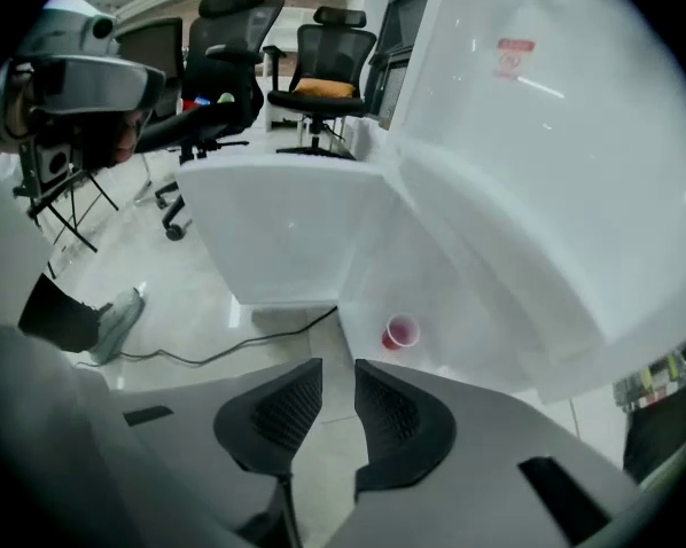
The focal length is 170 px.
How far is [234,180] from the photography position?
0.19 meters

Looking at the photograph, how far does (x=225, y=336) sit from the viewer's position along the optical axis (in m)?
0.40

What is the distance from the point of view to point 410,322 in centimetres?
37.7

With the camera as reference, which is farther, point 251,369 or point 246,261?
point 251,369

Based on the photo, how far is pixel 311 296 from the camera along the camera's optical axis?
0.45 m

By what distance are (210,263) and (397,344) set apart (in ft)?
2.11

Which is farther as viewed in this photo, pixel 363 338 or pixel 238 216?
pixel 363 338

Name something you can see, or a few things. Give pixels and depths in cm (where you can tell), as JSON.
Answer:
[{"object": "white table", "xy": [289, 226], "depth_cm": 26.3}, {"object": "red cup", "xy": [398, 334], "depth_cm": 38.0}, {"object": "cable", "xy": [216, 357]}]

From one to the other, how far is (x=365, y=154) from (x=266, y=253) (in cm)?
113.7

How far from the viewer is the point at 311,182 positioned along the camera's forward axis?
0.700 ft

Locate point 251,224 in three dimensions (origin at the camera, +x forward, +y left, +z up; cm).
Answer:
(24.4, 14.0, 7.7)

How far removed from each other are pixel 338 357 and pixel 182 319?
0.47 m

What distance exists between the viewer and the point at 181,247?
54.2 centimetres

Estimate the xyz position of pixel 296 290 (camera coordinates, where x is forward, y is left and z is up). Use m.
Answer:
(0.418, 0.114, -0.041)

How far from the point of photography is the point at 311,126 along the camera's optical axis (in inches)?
32.95

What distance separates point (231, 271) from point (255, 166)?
0.22 m

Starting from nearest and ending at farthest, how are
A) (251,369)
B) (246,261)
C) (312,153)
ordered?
(246,261) < (251,369) < (312,153)

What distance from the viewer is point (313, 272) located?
37.1cm
